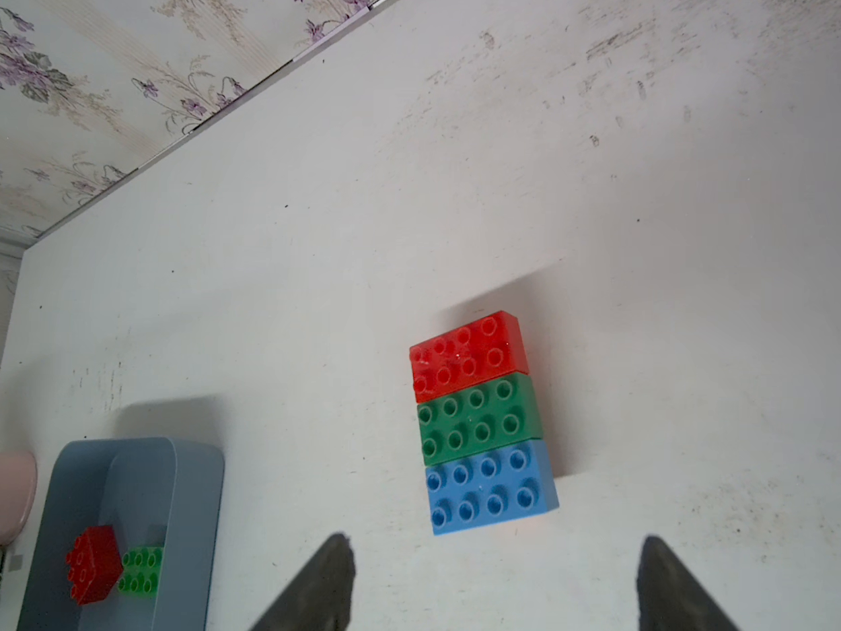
Along the gripper's pointing direction, would the green brick near [483, 418] lie beyond a 30 centimeters advance?
Answer:
no
Along the gripper's pointing direction, would the light blue lego brick near [496, 485] lie beyond a 17 centimeters advance?
Answer:
no
Is the pointing axis of your fingers within 4 centimeters of the light blue lego brick near [496, 485]?
Answer:
no
